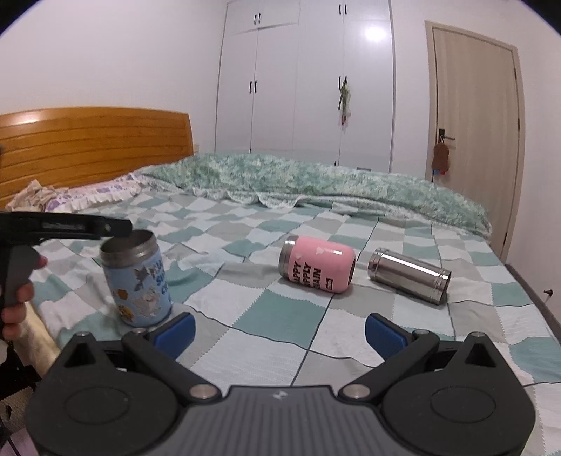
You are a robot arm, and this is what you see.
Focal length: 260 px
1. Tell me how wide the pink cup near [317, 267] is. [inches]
3.1 inches
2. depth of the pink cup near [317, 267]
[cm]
40.1 centimetres
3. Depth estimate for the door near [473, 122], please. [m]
1.471 metres
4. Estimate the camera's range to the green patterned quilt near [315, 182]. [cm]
102.6 centimetres
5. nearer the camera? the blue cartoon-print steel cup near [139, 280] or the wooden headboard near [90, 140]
the blue cartoon-print steel cup
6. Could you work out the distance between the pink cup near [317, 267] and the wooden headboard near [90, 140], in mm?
1612 millimetres
